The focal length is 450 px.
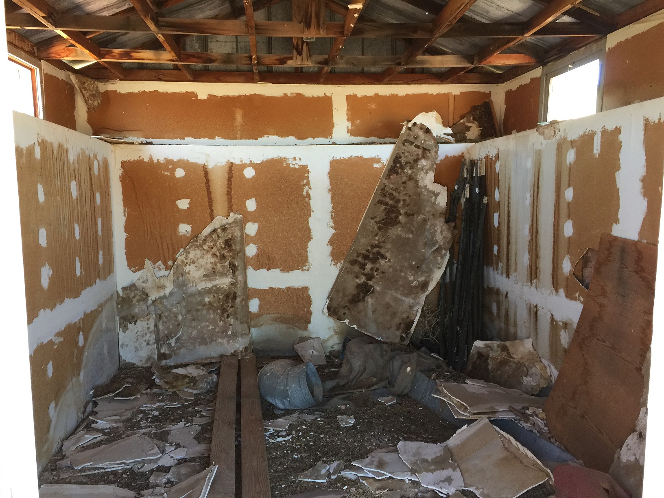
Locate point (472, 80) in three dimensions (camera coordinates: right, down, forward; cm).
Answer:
(155, -186, 496)

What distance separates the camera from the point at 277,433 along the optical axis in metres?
3.14

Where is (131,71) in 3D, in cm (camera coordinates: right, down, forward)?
(-205, -182, 461)

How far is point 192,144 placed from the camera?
4.80 m

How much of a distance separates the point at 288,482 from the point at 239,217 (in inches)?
101

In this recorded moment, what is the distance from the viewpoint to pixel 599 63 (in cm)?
354

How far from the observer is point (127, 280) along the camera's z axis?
14.2ft

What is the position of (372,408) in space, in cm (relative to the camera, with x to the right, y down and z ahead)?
(32, 125, 352)

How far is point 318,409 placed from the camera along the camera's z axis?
3490mm

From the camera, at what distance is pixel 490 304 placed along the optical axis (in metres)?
4.29

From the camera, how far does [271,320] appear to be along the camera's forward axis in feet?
15.1

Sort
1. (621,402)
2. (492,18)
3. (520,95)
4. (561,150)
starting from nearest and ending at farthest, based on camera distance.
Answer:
(621,402) < (561,150) < (492,18) < (520,95)

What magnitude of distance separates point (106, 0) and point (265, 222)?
2252 mm

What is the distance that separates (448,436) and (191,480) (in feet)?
5.58

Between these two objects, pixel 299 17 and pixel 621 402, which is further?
pixel 299 17

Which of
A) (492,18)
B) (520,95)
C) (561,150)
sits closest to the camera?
(561,150)

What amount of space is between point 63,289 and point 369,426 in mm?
2318

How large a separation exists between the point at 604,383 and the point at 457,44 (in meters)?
3.49

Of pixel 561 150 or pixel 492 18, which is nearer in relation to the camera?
pixel 561 150

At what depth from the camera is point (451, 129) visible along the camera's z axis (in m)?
5.06

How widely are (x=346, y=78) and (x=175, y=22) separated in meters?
2.12

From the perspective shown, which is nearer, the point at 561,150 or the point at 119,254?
the point at 561,150

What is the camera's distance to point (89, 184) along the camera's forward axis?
3.63 metres
